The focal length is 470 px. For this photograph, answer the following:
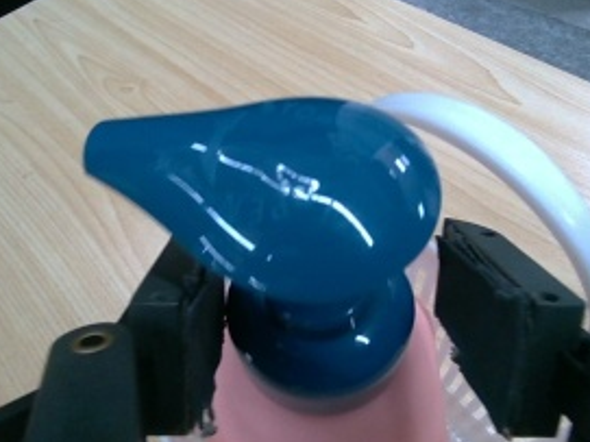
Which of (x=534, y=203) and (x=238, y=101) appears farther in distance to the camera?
(x=238, y=101)

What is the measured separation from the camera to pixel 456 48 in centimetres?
33.6

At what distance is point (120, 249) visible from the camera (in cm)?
25.9

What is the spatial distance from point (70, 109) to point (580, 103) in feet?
1.10

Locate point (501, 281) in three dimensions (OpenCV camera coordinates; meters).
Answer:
(0.034, 0.010, 0.078)

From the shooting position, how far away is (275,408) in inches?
3.38

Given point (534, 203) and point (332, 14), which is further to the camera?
point (332, 14)

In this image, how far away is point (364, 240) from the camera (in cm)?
5.8

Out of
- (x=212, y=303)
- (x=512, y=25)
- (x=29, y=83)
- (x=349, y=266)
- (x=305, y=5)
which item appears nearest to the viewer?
(x=349, y=266)

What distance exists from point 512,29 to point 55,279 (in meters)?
1.38

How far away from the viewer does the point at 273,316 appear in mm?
78

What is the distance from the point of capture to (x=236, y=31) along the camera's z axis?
0.36 metres

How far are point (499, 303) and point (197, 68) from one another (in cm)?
31.0

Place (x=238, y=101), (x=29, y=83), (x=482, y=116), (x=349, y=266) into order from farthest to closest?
(x=29, y=83), (x=238, y=101), (x=482, y=116), (x=349, y=266)

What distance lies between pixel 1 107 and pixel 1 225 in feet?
0.36

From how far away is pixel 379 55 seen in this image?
337 millimetres

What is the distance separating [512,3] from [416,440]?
1.55 m

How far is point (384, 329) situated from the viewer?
0.258ft

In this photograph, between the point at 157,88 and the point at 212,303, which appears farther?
the point at 157,88

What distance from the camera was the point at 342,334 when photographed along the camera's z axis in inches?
3.02

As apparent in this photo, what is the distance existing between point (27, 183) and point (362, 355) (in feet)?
0.92

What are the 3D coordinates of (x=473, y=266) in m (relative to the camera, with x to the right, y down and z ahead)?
(0.032, 0.008, 0.084)

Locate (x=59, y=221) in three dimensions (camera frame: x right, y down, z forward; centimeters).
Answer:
(-13.7, 0.0, 27.3)
